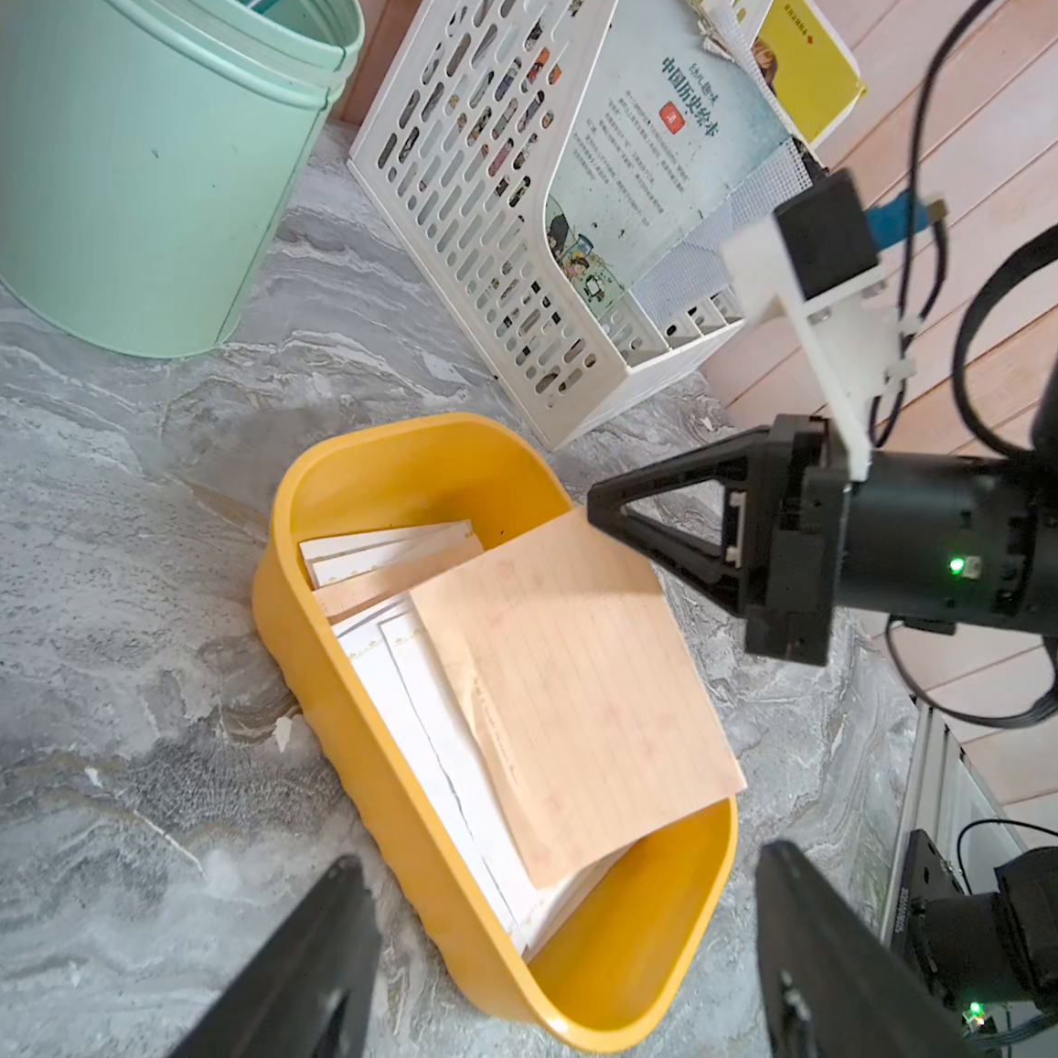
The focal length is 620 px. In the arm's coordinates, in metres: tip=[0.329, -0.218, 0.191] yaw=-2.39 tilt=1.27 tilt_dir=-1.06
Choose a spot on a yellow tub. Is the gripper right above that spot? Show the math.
Yellow tub: pixel (387, 454)
Spot straight below the gripper: (236, 989)
Error right in the image ≈ -0.012 m (measured parallel to the ground, though from here the point appears right of the landing spot)
Error up in the image ≈ 0.177 m
Image right, in the arm's axes = (cos(yaw), sin(yaw)) = (cos(-2.39), sin(-2.39)) = (-0.731, -0.683)
Image up, in the arm's axes = (-sin(yaw), cos(yaw)) = (0.683, -0.731)
Move = error right × image right + error up × image up = -0.012 × (-0.731, -0.683) + 0.177 × (0.683, -0.731) = (0.130, -0.121) m
New position = tip + move = (0.329, -0.218) + (0.130, -0.121) = (0.459, -0.339) m
Length of the move = √(0.130² + (-0.121)²) = 0.178 m
Lined up (within 0.02 m)? 0.178 ≥ 0.02, so no
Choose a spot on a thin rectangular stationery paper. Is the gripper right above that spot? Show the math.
Thin rectangular stationery paper: pixel (579, 683)
Spot straight below the gripper: (236, 989)
Error right in the image ≈ 0.092 m
Error up in the image ≈ 0.104 m
Image right, in the arm's axes = (cos(yaw), sin(yaw)) = (cos(-2.39), sin(-2.39)) = (-0.731, -0.683)
Image up, in the arm's axes = (-sin(yaw), cos(yaw)) = (0.683, -0.731)
Move = error right × image right + error up × image up = 0.092 × (-0.731, -0.683) + 0.104 × (0.683, -0.731) = (0.004, -0.139) m
New position = tip + move = (0.329, -0.218) + (0.004, -0.139) = (0.333, -0.357) m
Length of the move = √(0.004² + (-0.139)²) = 0.139 m
Lined up (within 0.02 m)? 0.139 ≥ 0.02, so no
